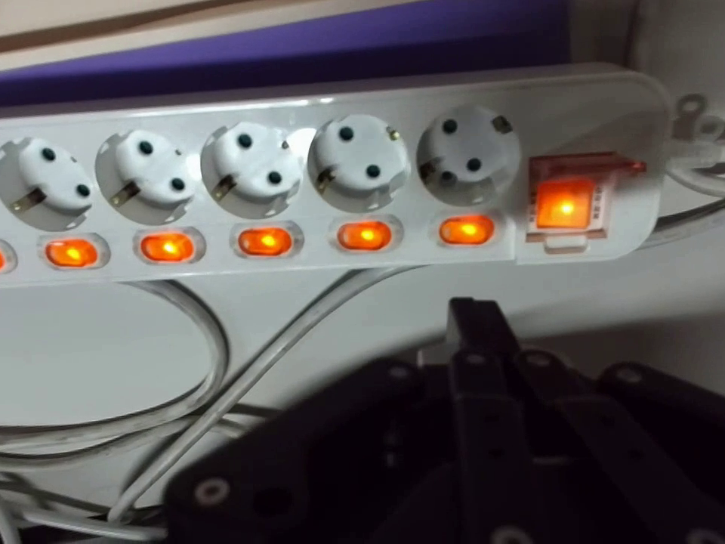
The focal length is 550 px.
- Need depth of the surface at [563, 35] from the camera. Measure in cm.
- 22.4 centimeters
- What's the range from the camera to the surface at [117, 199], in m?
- 0.228 meters
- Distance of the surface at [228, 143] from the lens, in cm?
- 22.6 centimeters
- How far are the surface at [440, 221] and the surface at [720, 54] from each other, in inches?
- 5.3 inches
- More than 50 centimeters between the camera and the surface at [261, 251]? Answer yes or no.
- No
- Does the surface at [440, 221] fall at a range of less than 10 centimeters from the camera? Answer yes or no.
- No
